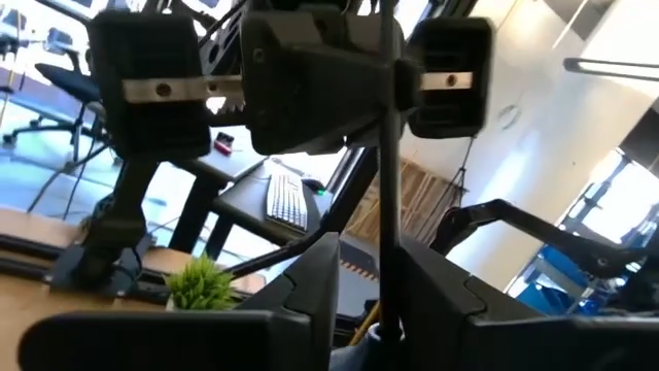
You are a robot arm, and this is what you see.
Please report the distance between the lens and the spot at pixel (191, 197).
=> 0.977 m from the camera.
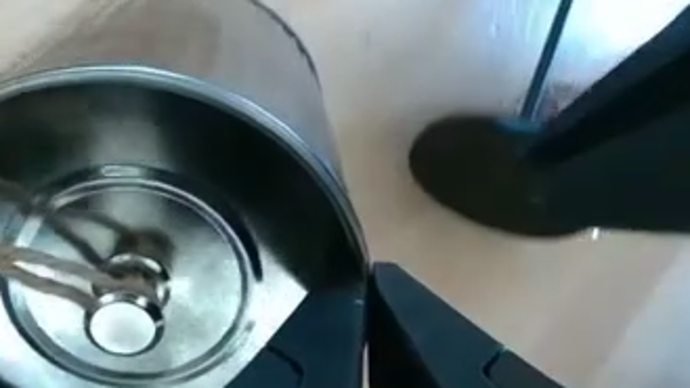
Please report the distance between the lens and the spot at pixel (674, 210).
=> 0.143 m from the camera.
